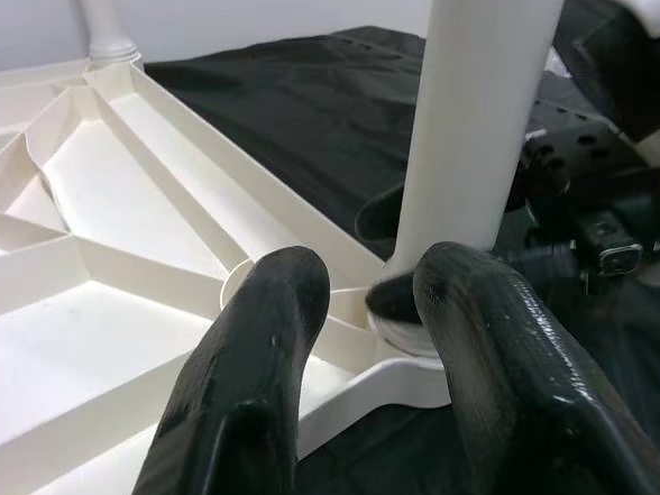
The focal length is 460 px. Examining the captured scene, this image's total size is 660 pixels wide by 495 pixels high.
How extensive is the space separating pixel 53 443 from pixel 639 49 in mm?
207

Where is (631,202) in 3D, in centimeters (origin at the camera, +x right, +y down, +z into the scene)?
(9.6, -1.4, 14.2)

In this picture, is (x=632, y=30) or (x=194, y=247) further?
(x=194, y=247)

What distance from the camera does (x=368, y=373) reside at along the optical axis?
168 mm

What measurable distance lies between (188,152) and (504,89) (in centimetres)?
27.4

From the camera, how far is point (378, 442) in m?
0.177

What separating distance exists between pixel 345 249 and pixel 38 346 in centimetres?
14.3

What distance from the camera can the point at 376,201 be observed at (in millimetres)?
206

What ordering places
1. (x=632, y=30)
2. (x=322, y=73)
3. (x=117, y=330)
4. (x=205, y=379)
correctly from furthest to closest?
(x=322, y=73) > (x=117, y=330) > (x=632, y=30) > (x=205, y=379)

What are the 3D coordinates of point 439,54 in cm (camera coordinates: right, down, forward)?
(3.1, -5.5, 12.8)

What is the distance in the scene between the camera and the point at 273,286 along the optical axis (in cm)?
7.7

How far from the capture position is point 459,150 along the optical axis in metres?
0.138

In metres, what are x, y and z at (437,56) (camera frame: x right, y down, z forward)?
(0.031, -0.055, 0.129)

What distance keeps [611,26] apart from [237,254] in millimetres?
179

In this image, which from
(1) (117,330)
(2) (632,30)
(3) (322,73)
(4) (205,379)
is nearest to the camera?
(4) (205,379)

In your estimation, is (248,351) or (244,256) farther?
(244,256)

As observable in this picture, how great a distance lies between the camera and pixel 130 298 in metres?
0.220

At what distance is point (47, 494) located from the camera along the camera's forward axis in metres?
0.150

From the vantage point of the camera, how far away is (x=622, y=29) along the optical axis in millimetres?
110

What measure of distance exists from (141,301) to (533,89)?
18.8cm

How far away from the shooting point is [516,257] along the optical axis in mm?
160

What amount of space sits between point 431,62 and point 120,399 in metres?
0.150

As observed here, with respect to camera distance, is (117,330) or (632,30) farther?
(117,330)
